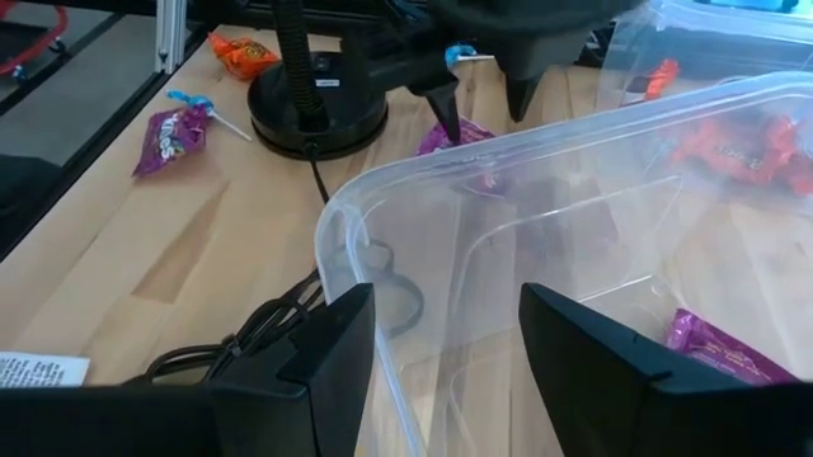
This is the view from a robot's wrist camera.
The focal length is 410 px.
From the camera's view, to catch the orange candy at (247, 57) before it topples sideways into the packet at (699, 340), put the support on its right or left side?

right

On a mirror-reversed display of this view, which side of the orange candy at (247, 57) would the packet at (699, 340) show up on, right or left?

left

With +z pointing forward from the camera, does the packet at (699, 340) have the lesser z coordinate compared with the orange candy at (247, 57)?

yes

